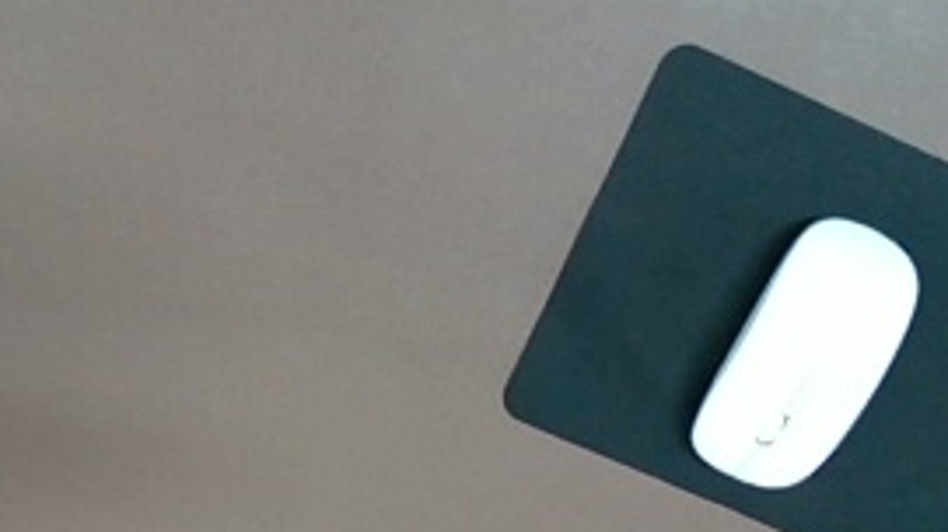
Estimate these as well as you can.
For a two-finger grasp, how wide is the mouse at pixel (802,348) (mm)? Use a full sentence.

The real width of the mouse at pixel (802,348) is roughly 58 mm.

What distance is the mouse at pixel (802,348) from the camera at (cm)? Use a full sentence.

The z-distance from the camera to the mouse at pixel (802,348) is 53 cm.

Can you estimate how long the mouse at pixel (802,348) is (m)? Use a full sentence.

Measured end to end, the mouse at pixel (802,348) is approximately 0.11 m.

